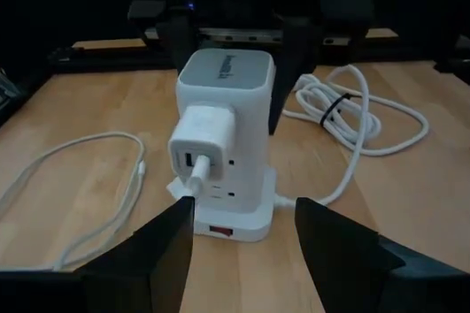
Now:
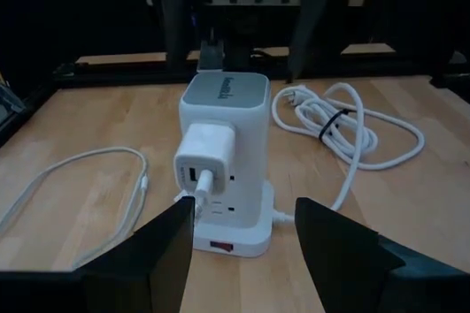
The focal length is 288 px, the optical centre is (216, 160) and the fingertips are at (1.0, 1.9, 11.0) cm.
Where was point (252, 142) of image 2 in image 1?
[253, 126]
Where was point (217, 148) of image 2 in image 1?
[215, 133]
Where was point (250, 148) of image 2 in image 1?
[250, 128]
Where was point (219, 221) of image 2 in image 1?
[219, 206]
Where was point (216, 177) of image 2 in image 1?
[213, 163]
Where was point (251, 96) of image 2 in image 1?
[253, 76]
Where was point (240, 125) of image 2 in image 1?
[240, 107]
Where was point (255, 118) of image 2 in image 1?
[256, 100]
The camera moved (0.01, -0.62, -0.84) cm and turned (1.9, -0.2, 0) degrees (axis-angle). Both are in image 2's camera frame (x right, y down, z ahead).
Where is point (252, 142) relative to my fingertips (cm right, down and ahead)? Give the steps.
Match in image 1: (253, 126)
Lens distortion: small
Corrected for the turn = (253, 126) rotated by (-1.9, 0.2, 0) degrees = (254, 136)
Disparity in y = 136 − 142 = -6 px, too small to triangulate
Estimated depth ≈ 19.1 cm
Right of the camera = (x − centre x) × depth / focal length = (252 − 216) × 19.1 / 288 = 2.4 cm
Down from the camera = (y − centre y) × depth / focal length = (142 − 160) × 19.1 / 288 = -1.2 cm
Offset = (right, down, depth) − fingertips = (2.4, -1.2, 19.1) − (1.0, 1.9, 11.0) = (1.4, -3.1, 8.1) cm
Is that point where the fingertips would close? no
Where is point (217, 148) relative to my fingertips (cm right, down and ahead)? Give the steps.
Match in image 1: (215, 133)
Lens distortion: small, but the parallax is too slight for a reliable depth
Estimated depth ≈ 16.0 cm
Right of the camera = (x − centre x) × depth / focal length = (217 − 216) × 16.0 / 288 = 0.1 cm
Down from the camera = (y − centre y) × depth / focal length = (148 − 160) × 16.0 / 288 = -0.7 cm
Offset = (right, down, depth) − fingertips = (0.1, -0.7, 16.0) − (1.0, 1.9, 11.0) = (-0.9, -2.6, 5.0) cm
Is that point where the fingertips would close? no
